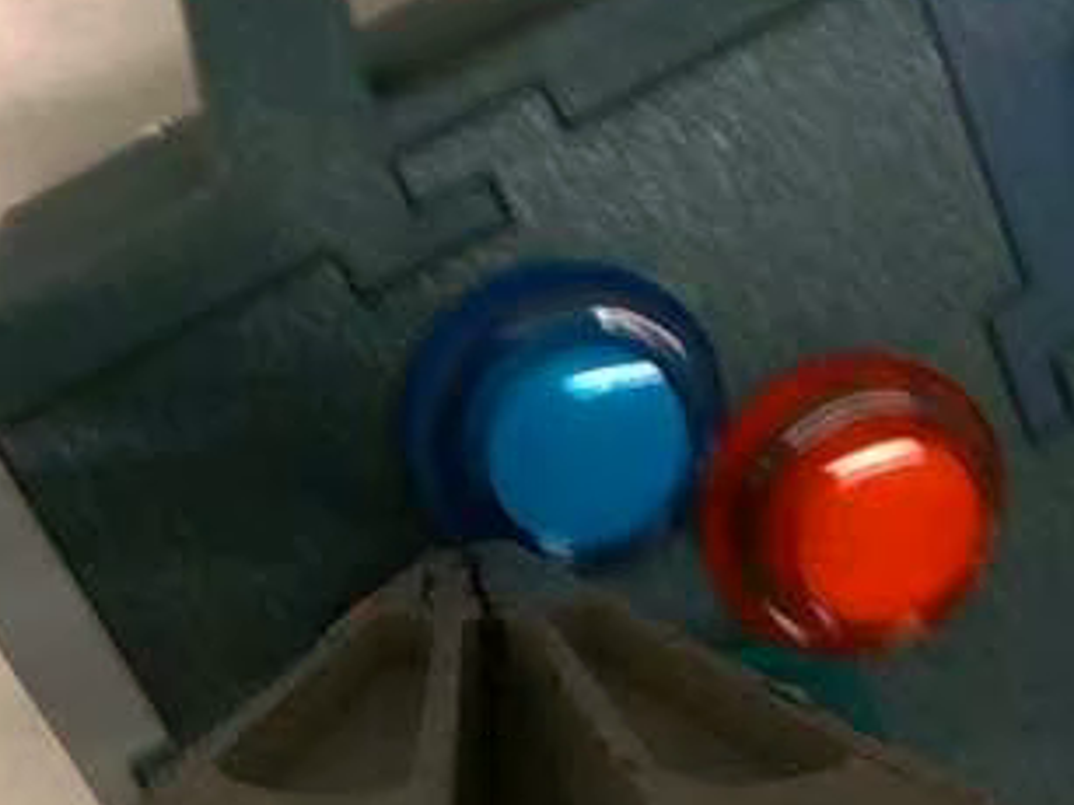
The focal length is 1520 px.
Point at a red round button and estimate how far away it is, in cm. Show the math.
Location: (855, 477)
Edges: (704, 502), (998, 502)
Size in the image = 998 - 704 = 294 px
Real size ≈ 2.9 cm
Depth = focal length * real size / size in the image = 1520 * 2.9 / 294 = 15.0 cm
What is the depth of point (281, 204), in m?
0.14
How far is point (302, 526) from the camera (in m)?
0.15
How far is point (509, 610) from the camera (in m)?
0.12
